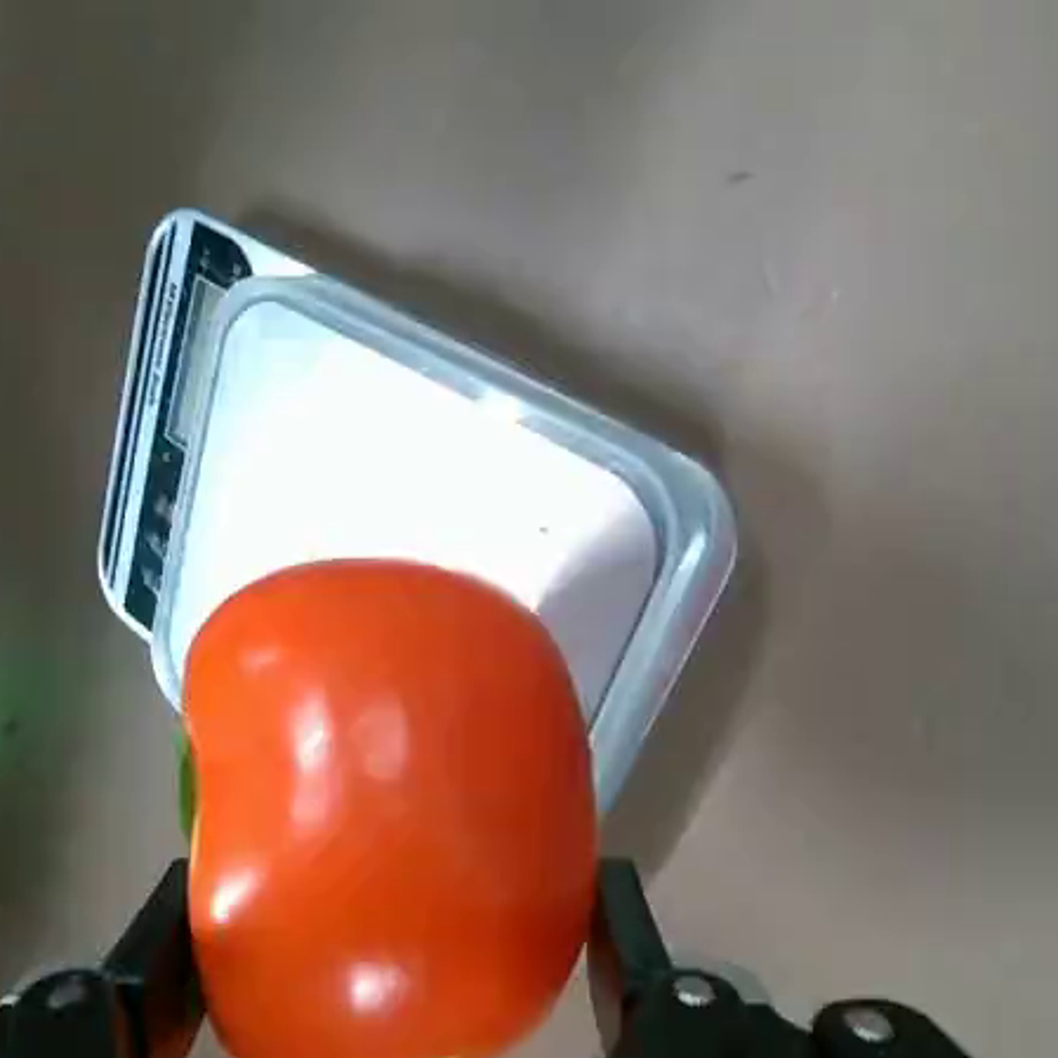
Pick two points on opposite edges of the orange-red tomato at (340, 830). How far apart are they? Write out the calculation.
True size: about 6.1 cm
Opposite edges: (193, 835), (593, 822)
Size in the image = sqrt((593 - 193)^2 + (835 - 822)^2) = 400 px
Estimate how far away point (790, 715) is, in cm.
22.2
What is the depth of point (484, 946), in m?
0.129
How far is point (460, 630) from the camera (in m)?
0.140
